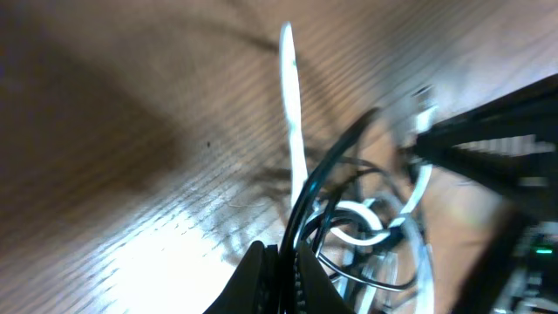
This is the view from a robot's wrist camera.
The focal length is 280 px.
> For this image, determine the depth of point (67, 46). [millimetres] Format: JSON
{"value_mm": 97}
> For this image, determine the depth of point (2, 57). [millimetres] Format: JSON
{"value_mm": 89}
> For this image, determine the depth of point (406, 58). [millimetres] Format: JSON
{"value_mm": 192}
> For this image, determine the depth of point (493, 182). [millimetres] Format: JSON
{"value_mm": 160}
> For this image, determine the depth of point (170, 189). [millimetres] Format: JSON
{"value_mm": 122}
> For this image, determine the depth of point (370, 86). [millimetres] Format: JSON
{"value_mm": 177}
